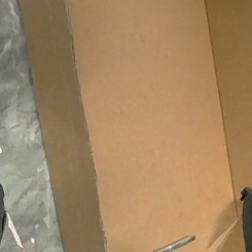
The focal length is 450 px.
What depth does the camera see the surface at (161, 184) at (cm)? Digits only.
34.9

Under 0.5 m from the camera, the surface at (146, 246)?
yes

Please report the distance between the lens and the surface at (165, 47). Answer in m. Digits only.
0.361

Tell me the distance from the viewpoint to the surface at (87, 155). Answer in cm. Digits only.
24.9

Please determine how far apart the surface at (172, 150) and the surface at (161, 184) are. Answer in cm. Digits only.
3.0

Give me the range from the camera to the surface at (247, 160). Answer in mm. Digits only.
386

